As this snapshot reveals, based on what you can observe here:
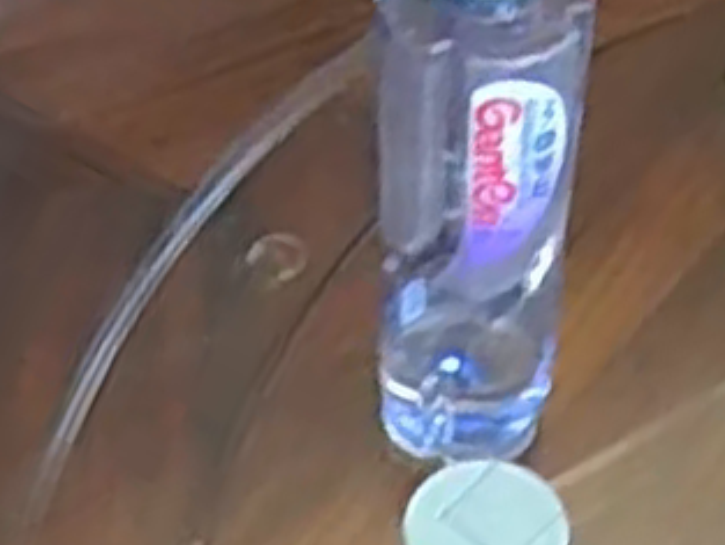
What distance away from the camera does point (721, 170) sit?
2.268 feet

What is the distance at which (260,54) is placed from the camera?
2.825 ft

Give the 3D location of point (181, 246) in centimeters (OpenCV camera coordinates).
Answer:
(-7.5, -1.0, 67.5)

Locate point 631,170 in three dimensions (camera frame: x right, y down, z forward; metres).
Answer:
(0.117, -0.044, 0.690)

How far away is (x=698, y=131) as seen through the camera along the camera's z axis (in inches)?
27.84

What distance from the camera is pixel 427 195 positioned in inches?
19.18

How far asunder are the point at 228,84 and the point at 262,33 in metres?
0.039

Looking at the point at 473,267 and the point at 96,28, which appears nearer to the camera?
the point at 473,267

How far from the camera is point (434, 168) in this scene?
47.7 centimetres

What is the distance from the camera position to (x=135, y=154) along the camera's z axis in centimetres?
81.8

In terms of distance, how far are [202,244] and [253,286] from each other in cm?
3.2

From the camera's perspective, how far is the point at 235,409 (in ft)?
2.041

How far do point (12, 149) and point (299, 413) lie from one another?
260mm

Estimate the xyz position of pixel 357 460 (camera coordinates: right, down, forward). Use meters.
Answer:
(-0.001, 0.071, 0.604)

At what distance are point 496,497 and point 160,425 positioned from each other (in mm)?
177

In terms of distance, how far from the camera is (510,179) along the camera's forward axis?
1.537ft

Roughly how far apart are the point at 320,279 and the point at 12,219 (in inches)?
7.34

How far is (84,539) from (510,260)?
195 millimetres
